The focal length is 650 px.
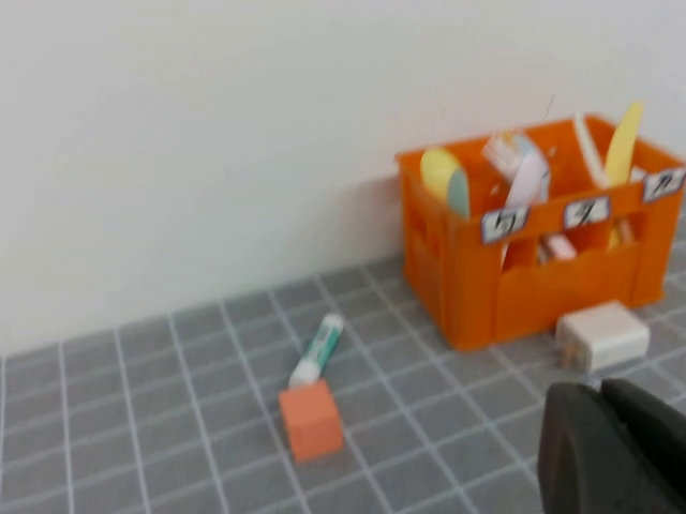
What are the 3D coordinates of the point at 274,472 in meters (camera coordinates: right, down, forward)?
(-0.046, 0.148, 0.464)

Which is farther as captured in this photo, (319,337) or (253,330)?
(253,330)

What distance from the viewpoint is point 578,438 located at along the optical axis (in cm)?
9.1

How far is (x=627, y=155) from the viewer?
56.4 centimetres

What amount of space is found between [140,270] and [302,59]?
245 mm

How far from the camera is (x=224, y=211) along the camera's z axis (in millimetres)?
610

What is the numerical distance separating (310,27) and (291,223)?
0.606 feet

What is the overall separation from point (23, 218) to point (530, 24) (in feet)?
1.60

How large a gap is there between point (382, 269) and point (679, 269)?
285 mm

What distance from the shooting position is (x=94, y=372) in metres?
0.57

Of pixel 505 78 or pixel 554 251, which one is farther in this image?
pixel 505 78

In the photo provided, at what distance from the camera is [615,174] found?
561mm

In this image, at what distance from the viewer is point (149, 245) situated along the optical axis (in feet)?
1.97

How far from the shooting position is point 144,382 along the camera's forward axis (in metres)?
0.56

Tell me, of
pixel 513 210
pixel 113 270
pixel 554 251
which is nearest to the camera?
pixel 513 210

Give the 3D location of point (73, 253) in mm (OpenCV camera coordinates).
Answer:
(-237, -12, 581)

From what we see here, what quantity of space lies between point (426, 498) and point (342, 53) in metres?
0.37

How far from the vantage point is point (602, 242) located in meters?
0.53

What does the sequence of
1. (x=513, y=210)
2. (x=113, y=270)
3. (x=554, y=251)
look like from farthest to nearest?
(x=113, y=270)
(x=554, y=251)
(x=513, y=210)

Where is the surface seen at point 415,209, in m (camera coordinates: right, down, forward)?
(0.068, -0.051, 0.576)

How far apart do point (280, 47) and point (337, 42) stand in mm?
51

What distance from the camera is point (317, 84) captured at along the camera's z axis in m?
0.58

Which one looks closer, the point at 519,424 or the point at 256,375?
the point at 519,424
